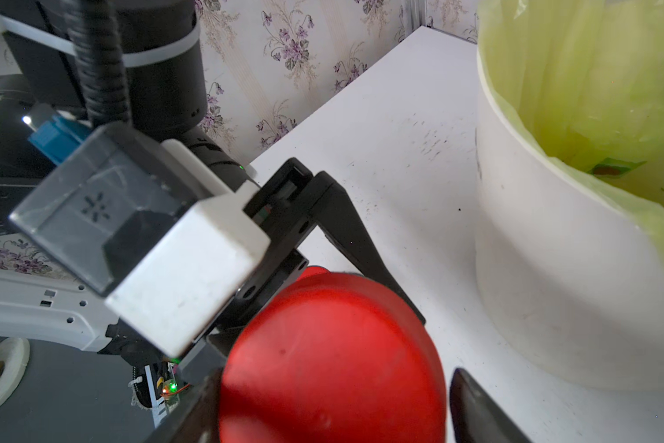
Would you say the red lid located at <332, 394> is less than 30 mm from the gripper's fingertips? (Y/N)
Y.
